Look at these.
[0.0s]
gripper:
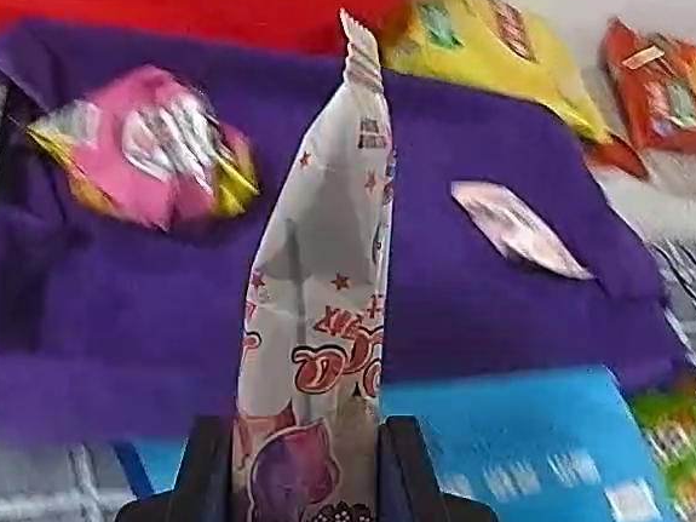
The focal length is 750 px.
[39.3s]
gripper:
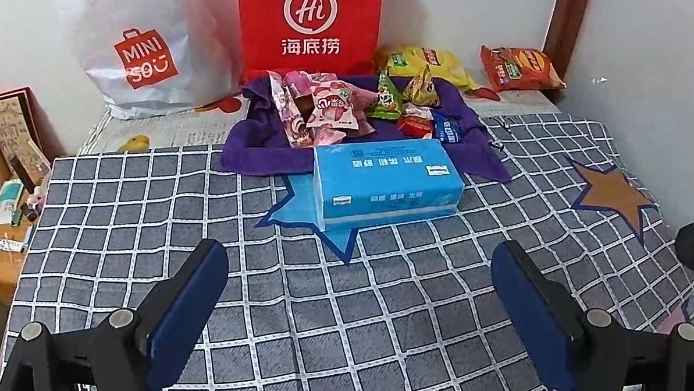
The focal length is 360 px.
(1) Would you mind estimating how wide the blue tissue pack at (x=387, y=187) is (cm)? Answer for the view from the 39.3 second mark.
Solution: 9.3 cm.
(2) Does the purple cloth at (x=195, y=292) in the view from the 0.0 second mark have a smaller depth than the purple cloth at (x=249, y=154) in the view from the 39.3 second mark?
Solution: Yes.
